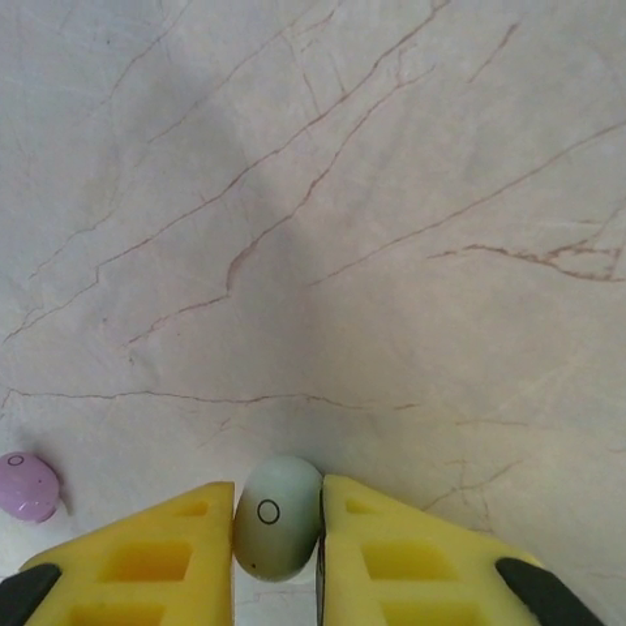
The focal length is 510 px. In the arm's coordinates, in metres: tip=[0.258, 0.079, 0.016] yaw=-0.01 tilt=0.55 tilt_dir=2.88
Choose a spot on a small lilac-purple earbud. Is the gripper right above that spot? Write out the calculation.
Small lilac-purple earbud: pixel (22, 485)
Spot straight below the gripper: (275, 508)
Error right in the image ≈ -0.081 m
Error up in the image ≈ -0.026 m (as if seen from straight overhead; perspective puts the point's pixel above the landing spot)
Image right, in the arm's axes = (cos(yaw), sin(yaw)) = (cos(-0.01), sin(-0.01)) = (1.000, -0.010)
Image up, in the arm's axes = (-sin(yaw), cos(yaw)) = (0.010, 1.000)
Move = error right × image right + error up × image up = -0.081 × (1.000, -0.010) + (-0.026) × (0.010, 1.000) = (-0.081, -0.025) m
Target = tip + move = (0.258, 0.079) + (-0.081, -0.025) = (0.177, 0.054) m
Length of the move = √((-0.081)² + (-0.025)²) = 0.085 m
Lined up (within 0.02 m)? 0.085 ≥ 0.02, so no
